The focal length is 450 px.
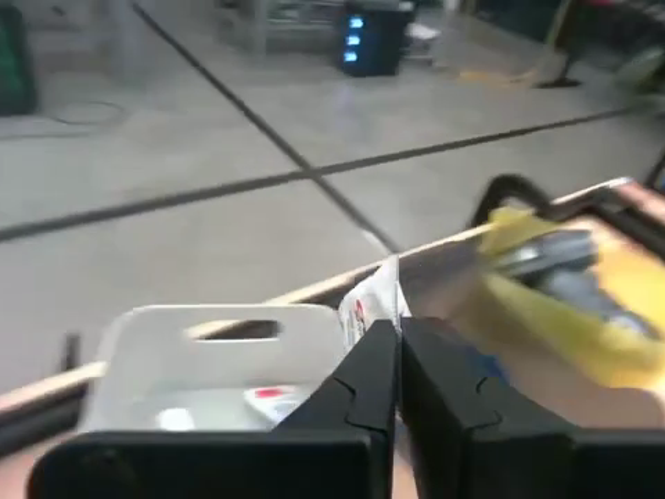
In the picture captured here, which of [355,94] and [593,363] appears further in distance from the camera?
[355,94]

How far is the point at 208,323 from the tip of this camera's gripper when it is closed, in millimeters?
231

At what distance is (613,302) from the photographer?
0.362m

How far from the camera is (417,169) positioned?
248.8 centimetres

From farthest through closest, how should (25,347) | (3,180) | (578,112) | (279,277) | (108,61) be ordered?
(578,112), (108,61), (3,180), (279,277), (25,347)

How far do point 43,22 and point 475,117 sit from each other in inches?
114.05

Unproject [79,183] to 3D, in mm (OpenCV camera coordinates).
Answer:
(-1068, -278, 1952)

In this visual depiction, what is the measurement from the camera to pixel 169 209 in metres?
1.895

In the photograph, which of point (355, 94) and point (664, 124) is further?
point (664, 124)

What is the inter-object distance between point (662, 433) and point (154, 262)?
5.716 ft

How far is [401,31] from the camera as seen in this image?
3.532m

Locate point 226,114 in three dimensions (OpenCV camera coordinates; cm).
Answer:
(-62.0, -79.5, 268.2)

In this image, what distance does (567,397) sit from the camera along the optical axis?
33.8cm

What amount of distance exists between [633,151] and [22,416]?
388.0 cm

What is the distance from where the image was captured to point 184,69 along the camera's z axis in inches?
122.81

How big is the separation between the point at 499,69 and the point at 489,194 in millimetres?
4185

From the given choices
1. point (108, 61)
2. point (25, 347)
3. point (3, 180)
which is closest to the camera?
point (25, 347)

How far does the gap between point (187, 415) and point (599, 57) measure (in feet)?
16.718

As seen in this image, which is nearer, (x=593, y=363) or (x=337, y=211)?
(x=593, y=363)

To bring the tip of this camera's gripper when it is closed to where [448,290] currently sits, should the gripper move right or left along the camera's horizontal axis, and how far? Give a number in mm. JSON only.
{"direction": "right", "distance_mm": 88}

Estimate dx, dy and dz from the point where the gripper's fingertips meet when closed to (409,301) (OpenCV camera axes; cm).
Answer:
(5.1, 2.5, 28.1)

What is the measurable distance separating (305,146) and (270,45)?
1763mm

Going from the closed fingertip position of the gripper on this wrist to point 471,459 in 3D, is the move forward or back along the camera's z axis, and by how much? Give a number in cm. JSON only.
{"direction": "back", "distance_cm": 5.3}

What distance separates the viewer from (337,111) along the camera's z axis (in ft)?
9.680

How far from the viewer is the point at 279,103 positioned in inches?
114.52

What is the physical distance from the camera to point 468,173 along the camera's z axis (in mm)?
2531

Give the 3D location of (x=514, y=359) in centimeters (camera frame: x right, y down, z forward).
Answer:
(15.8, 9.5, 37.8)
